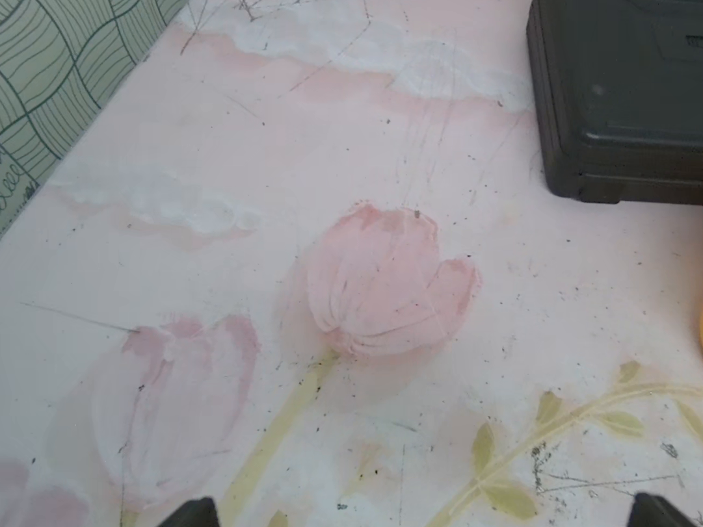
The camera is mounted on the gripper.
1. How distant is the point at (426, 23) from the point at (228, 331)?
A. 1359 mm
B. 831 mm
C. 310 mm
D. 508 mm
C
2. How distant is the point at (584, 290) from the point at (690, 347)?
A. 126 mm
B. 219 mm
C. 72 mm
C
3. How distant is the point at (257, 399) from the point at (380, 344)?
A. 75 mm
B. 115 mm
A
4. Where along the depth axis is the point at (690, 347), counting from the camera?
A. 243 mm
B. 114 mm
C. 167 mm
A
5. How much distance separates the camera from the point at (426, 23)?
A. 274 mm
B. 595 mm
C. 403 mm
C
